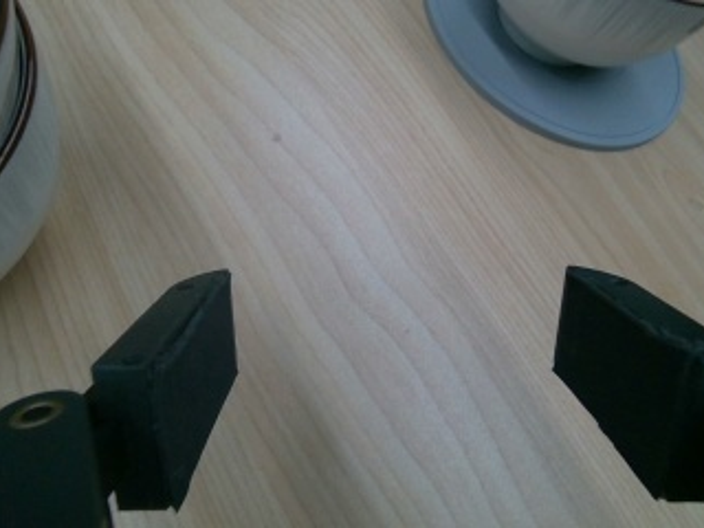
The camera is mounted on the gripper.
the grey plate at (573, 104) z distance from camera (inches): 9
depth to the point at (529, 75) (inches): 9
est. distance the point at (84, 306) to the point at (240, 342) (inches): 2
